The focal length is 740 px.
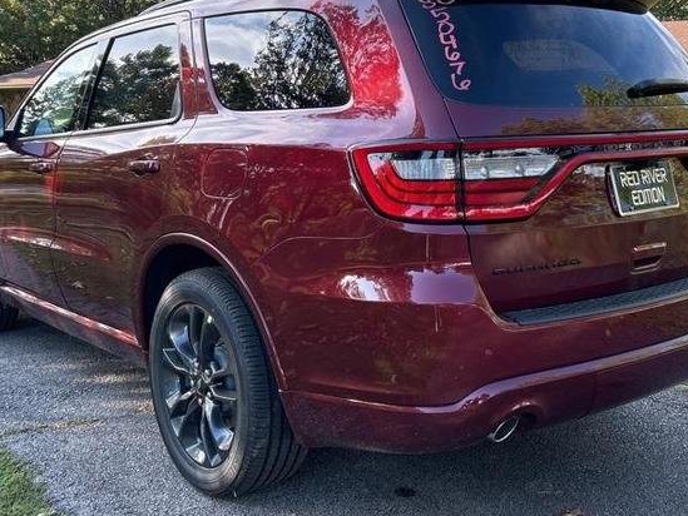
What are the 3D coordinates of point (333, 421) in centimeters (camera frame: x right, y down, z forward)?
(-3, 52, 245)

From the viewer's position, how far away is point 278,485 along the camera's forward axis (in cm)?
304

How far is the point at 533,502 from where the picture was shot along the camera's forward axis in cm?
287

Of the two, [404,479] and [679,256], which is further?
[404,479]

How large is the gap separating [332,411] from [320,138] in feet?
2.86

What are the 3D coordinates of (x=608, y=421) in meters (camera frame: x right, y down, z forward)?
(1.26, 0.77, 3.57)

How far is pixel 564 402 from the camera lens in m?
2.30

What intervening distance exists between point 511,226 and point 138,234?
167cm

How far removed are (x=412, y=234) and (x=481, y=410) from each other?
55 centimetres

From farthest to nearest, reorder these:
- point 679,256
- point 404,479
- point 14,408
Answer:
point 14,408, point 404,479, point 679,256

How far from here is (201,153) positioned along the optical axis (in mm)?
2773

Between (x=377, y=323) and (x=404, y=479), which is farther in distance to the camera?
(x=404, y=479)

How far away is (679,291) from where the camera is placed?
2563mm

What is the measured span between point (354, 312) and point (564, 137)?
84cm

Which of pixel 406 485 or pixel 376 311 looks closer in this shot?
pixel 376 311

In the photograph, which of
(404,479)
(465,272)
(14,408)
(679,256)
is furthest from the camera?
(14,408)

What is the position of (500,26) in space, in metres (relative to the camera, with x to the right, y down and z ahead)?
(0.52, -0.76, 2.37)

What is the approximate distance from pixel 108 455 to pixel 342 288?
1676 mm

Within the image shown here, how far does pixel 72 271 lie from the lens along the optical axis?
374 cm

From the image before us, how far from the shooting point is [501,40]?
7.70ft

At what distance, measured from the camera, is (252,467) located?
277 centimetres

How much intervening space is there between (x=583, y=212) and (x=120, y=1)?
1541 inches

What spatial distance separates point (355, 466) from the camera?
3205 mm
